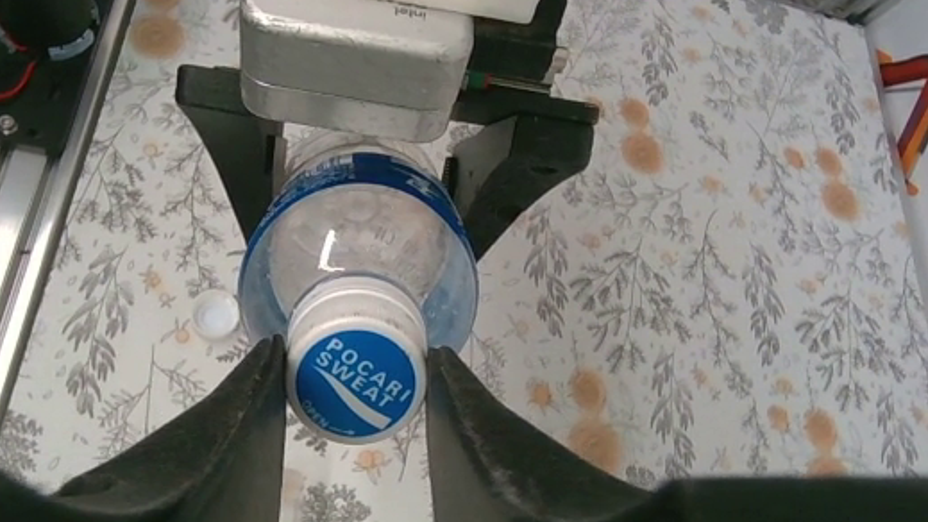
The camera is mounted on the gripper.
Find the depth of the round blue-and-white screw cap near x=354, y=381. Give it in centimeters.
Approximately 14 centimeters.
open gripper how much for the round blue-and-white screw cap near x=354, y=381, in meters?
Something like 0.03 meters.
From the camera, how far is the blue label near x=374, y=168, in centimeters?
18 centimeters from the camera.
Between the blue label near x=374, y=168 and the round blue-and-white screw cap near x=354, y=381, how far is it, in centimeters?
About 6 centimeters apart.
